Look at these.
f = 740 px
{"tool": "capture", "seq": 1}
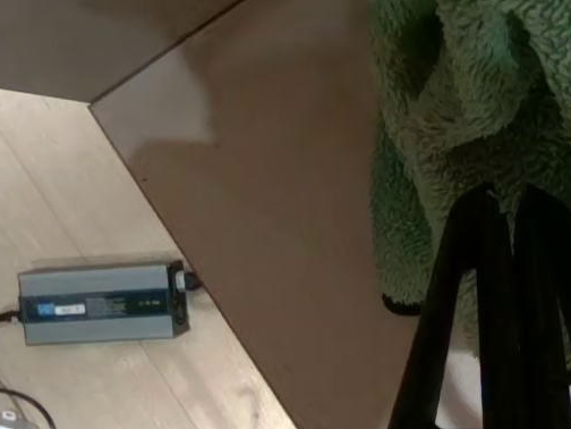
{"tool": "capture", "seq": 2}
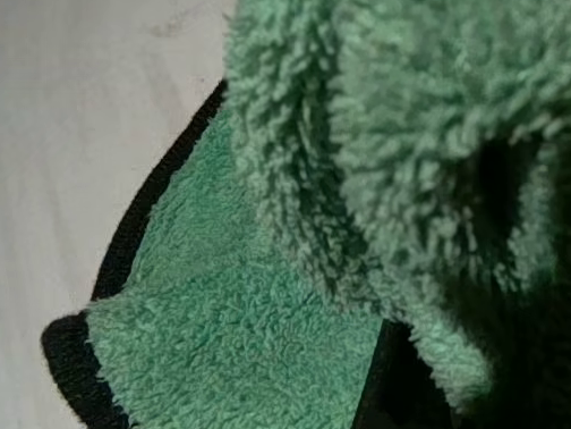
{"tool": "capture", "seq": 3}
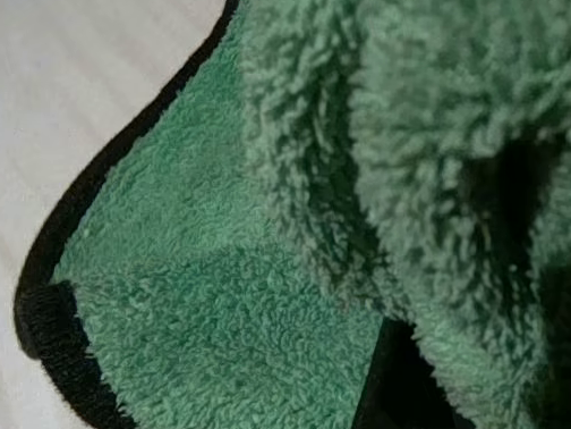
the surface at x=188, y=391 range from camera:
13.5 centimetres
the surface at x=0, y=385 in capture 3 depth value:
18.9 centimetres
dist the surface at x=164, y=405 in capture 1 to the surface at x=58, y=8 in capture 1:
77.9 centimetres
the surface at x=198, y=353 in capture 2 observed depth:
12.8 centimetres
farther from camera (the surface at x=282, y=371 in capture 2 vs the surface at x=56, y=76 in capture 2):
The surface at x=56, y=76 in capture 2
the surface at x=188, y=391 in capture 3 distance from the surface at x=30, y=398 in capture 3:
6.4 centimetres
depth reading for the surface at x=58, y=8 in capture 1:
17.6 centimetres
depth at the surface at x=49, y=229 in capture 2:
19.7 centimetres
